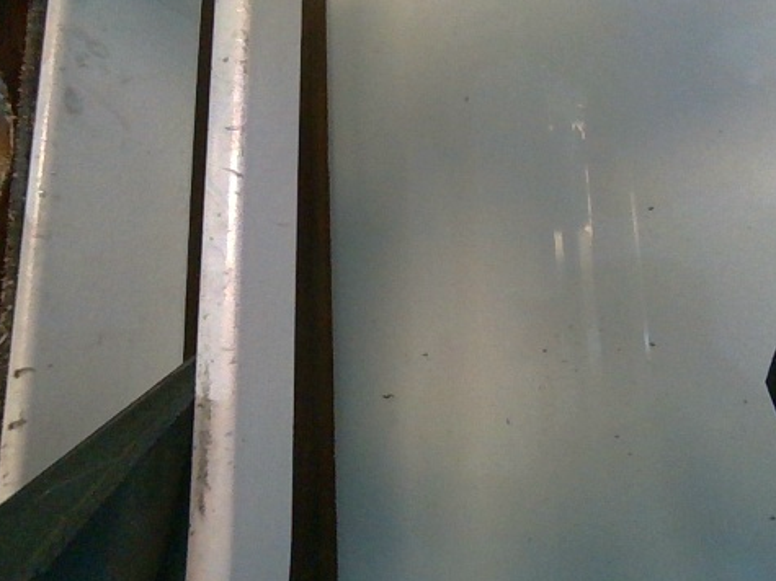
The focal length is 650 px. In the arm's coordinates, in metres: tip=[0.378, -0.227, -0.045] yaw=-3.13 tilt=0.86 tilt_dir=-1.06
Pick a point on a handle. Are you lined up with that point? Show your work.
Handle: at (250, 224)
Going straight down, the gripper lands at: (660, 369)
Error right in the picture ≈ -0.021 m
Error up in the picture ≈ 0.018 m
Picture right, in the arm's axes = (cos(yaw), sin(yaw)) = (cos(-3.13), sin(-3.13)) = (-1.000, -0.012)
Picture up, in the arm's axes = (-sin(yaw), cos(yaw)) = (0.012, -1.000)
Move = error right × picture right + error up × picture up = -0.021 × (-1.000, -0.012) + 0.018 × (0.012, -1.000) = (0.021, -0.018) m
Target = tip + move = (0.378, -0.227) + (0.021, -0.018) = (0.399, -0.245) m
Length of the move = √(0.021² + (-0.018)²) = 0.028 m
Lined up (within 0.02 m)? 0.028 ≥ 0.02, so no
